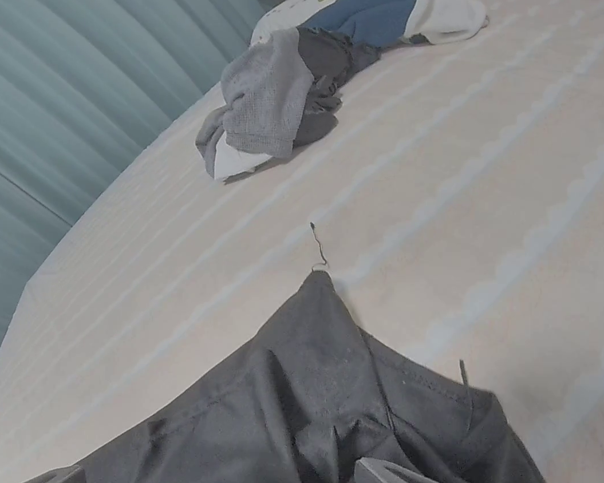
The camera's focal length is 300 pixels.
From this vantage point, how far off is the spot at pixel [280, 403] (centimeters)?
About 16.5 centimeters
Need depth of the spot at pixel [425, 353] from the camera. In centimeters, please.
About 16.2 centimeters
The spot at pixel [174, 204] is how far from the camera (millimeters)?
About 506 millimeters
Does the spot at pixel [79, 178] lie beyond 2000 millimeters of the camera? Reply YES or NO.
NO
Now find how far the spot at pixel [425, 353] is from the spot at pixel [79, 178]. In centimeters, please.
About 159.3 centimeters
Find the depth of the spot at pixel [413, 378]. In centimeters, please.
About 15.3 centimeters
